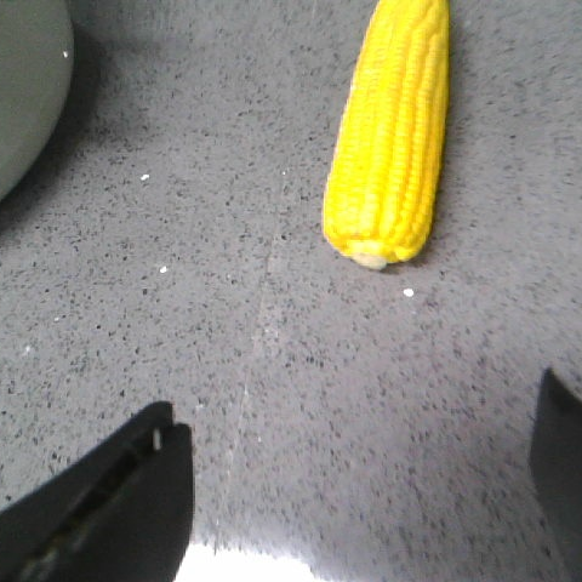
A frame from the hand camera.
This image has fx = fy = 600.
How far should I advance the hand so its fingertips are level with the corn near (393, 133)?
18.2 centimetres.

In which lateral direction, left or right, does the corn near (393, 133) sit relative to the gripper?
Right.

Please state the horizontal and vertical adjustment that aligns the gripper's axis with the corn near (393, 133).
Right by 1.7 centimetres / up by 3.6 centimetres.

